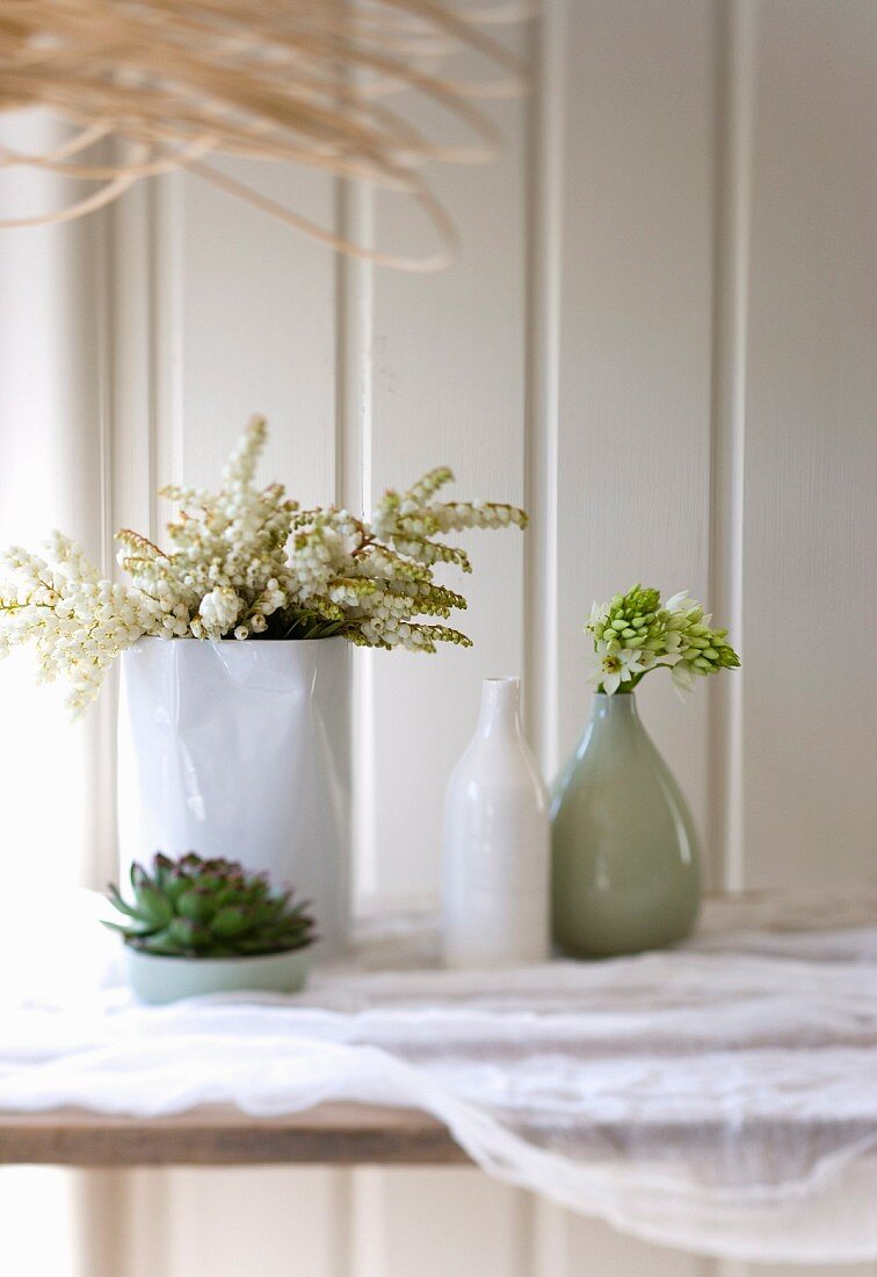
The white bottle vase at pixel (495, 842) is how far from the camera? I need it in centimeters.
101.7 cm.

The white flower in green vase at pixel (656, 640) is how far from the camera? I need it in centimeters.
106.5 cm.

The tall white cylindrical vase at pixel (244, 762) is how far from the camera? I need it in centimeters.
102.7 cm.

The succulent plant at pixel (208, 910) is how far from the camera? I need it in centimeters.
95.2 cm.

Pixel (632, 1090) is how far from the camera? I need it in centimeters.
88.9 cm.

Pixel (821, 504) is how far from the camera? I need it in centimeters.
121.5 cm.

